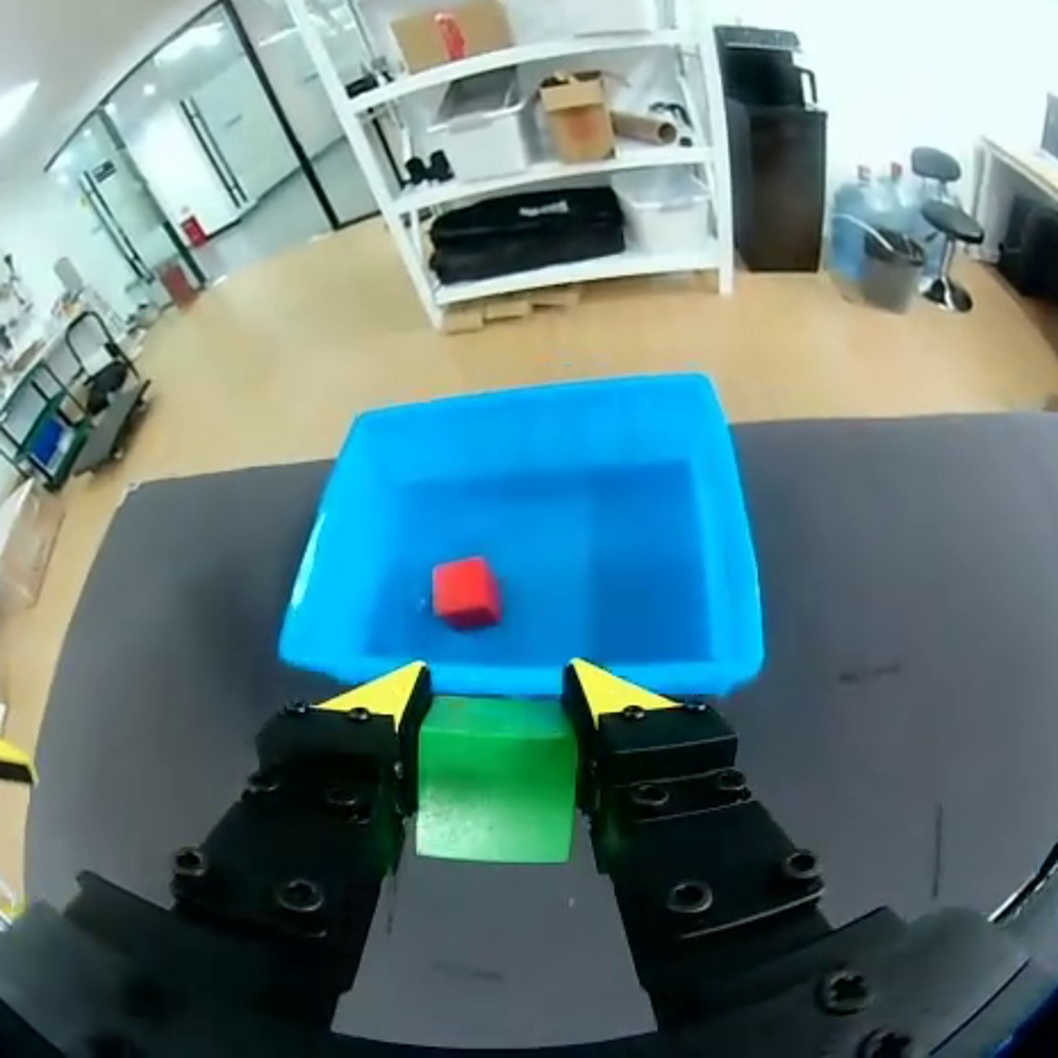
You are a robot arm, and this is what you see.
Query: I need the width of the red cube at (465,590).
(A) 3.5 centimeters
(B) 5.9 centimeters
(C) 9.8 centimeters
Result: (A)
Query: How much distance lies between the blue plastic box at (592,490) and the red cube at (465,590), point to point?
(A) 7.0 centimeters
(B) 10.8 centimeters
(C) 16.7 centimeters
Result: (B)
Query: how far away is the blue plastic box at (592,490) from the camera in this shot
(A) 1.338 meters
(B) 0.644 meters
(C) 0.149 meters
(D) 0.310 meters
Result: (D)
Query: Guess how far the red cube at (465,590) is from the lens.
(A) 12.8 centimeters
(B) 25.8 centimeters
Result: (B)
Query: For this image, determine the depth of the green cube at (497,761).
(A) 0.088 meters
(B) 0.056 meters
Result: (A)
